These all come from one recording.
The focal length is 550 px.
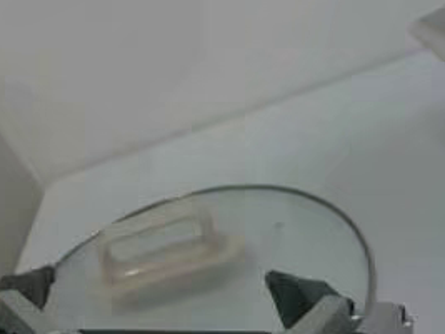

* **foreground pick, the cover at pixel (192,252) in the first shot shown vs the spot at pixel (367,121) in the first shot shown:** cover at pixel (192,252) in the first shot shown
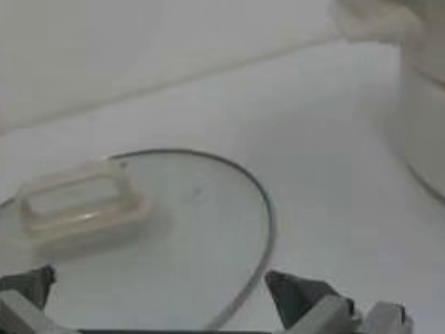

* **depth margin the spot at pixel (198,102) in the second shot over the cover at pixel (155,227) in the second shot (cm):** 19.1
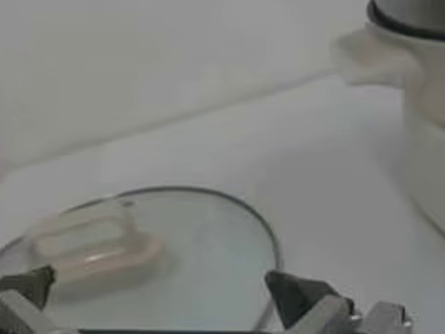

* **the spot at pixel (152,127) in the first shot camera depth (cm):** 68.4
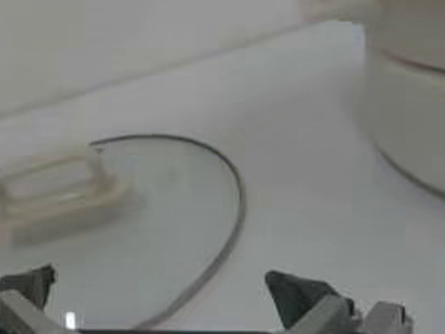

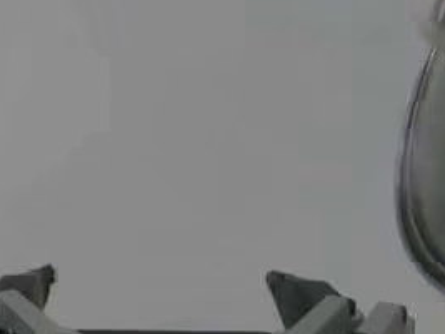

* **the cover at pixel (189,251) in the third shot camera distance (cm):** 43.8
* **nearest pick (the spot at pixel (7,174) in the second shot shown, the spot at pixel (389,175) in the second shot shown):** spot at pixel (389,175) in the second shot shown
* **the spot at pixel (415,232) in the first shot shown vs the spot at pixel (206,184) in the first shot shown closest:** spot at pixel (415,232) in the first shot shown
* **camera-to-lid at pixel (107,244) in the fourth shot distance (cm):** 39.8
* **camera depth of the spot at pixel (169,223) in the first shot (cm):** 40.1
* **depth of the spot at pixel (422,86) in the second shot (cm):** 34.5
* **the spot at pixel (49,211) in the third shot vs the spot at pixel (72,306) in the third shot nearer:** spot at pixel (72,306) in the third shot
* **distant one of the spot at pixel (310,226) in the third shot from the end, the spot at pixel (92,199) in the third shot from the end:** spot at pixel (92,199) in the third shot from the end
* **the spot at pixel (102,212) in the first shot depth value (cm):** 57.2
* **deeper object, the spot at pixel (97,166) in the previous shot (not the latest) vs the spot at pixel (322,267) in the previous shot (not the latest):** spot at pixel (97,166) in the previous shot (not the latest)
